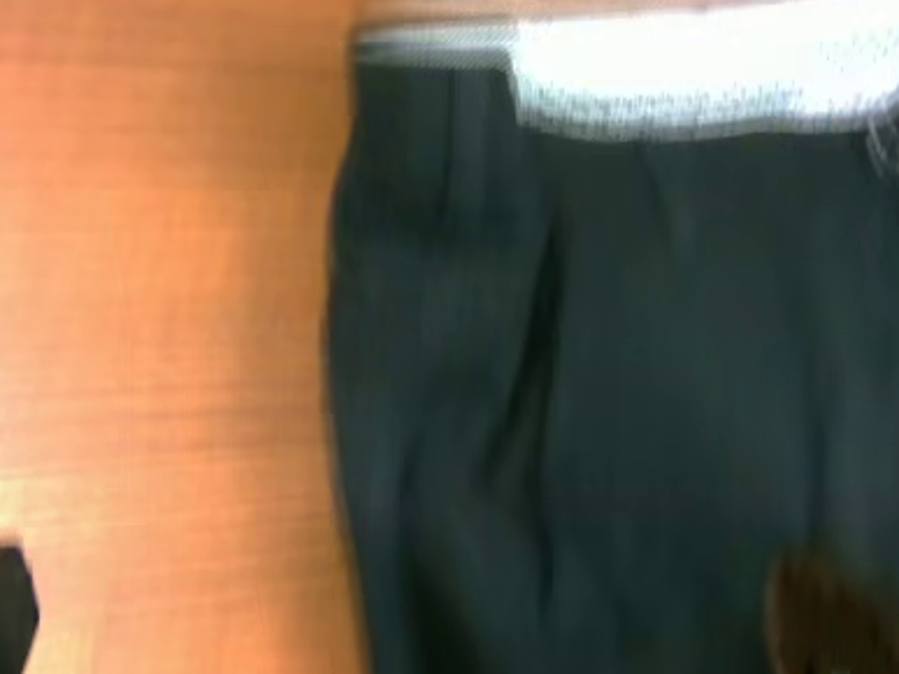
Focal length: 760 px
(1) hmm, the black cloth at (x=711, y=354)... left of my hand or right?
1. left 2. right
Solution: 2. right
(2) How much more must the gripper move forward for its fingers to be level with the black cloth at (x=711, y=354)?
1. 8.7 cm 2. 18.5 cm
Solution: 2. 18.5 cm
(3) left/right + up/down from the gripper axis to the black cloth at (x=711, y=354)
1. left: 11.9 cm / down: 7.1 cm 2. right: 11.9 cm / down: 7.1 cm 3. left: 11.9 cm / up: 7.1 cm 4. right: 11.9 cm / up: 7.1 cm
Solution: 2. right: 11.9 cm / down: 7.1 cm
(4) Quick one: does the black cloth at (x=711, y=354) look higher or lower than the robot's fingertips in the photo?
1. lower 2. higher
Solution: 2. higher
